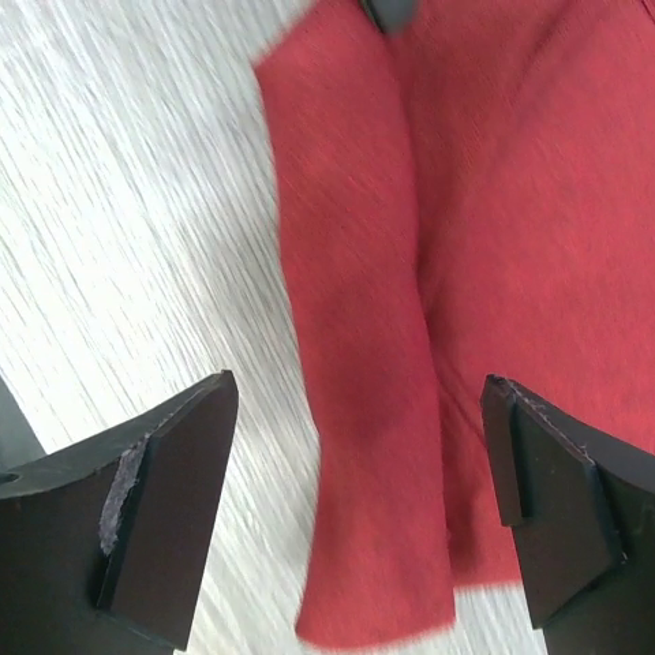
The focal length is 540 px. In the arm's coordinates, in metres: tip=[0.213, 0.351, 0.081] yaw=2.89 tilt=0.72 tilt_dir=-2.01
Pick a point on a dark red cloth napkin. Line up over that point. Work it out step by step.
Dark red cloth napkin: at (534, 191)
Where the gripper would land: (345, 361)
Offset right in the image: about 0.078 m
Offset up in the image: about 0.061 m
Image right, in the arm's axes = (cos(yaw), sin(yaw)) = (cos(2.89), sin(2.89)) = (-0.969, 0.249)
Image up, in the arm's axes = (-sin(yaw), cos(yaw)) = (-0.249, -0.969)
Move = offset right * image right + offset up * image up = 0.078 * (-0.969, 0.249) + 0.061 * (-0.249, -0.969) = (-0.091, -0.040) m
New position = tip + move = (0.213, 0.351) + (-0.091, -0.040) = (0.122, 0.311) m
Length of the move = sqrt((-0.091)^2 + (-0.040)^2) = 0.099 m
Lined up already (within 0.02 m)? 0.099 >= 0.02, so no
